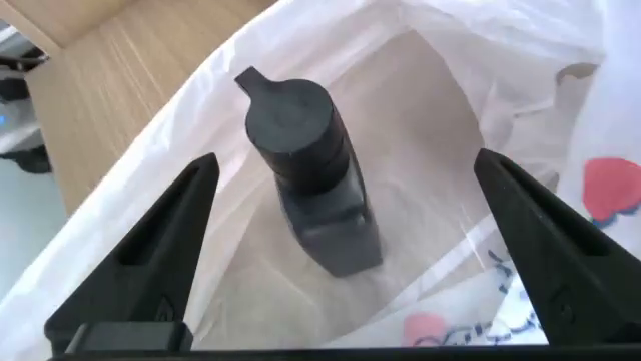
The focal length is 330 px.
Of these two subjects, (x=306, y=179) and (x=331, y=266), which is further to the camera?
(x=331, y=266)

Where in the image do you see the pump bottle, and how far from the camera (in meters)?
(312, 170), 0.114 meters

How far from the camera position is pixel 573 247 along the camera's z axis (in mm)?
77

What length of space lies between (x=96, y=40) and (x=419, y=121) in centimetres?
40.4

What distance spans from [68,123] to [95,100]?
35 millimetres

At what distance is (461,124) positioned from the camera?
224 mm

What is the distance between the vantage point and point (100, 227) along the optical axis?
14.7 centimetres

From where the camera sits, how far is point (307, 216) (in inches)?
4.97

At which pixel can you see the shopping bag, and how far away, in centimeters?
(431, 80), 22.7 centimeters

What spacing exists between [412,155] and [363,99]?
53 millimetres

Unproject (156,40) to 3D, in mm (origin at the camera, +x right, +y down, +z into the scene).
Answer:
(-186, -158, 371)

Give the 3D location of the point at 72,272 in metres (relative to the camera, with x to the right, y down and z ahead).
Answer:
(-0.111, 0.042, 0.144)

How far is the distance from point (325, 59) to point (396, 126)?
0.082 meters

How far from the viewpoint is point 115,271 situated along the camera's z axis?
73mm

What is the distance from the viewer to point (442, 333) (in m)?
0.168

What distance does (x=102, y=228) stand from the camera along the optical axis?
14.8 centimetres

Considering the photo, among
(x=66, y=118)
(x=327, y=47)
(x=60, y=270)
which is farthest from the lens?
(x=66, y=118)

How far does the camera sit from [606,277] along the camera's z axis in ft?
0.224

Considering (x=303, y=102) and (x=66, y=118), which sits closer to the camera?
(x=303, y=102)
